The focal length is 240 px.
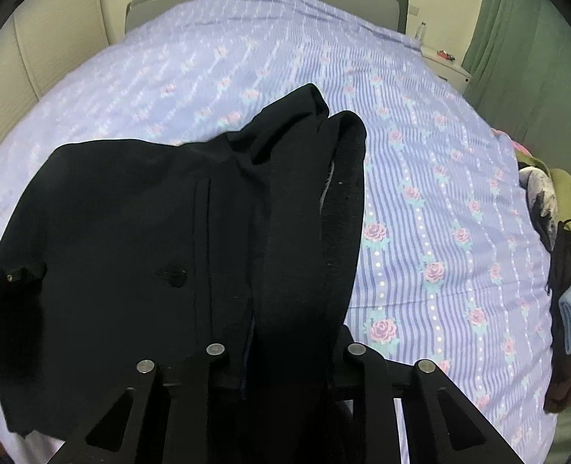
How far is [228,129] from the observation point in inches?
10.26

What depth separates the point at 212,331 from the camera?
0.137 metres

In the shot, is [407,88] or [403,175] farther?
[407,88]

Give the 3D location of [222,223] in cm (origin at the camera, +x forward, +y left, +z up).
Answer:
(17.4, 4.7, 0.6)

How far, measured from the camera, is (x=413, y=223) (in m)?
0.211

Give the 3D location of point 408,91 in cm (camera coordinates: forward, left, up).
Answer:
(35.9, -23.9, 27.7)

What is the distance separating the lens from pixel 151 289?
0.498 ft

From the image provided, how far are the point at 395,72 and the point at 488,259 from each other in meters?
0.447

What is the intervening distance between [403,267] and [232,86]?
0.350 metres

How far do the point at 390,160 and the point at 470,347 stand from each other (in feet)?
0.734

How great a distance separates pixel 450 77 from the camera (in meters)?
1.082

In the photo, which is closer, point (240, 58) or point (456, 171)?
point (456, 171)

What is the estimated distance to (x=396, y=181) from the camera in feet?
0.778

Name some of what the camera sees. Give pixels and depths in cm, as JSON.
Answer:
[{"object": "white nightstand", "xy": [448, 66], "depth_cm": 102.8}, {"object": "pants", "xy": [147, 245], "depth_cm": 16.8}]

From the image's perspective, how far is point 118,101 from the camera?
0.310 m

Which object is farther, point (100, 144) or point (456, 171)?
point (456, 171)

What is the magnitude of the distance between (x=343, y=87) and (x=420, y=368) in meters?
0.401

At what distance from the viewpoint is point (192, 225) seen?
0.174m
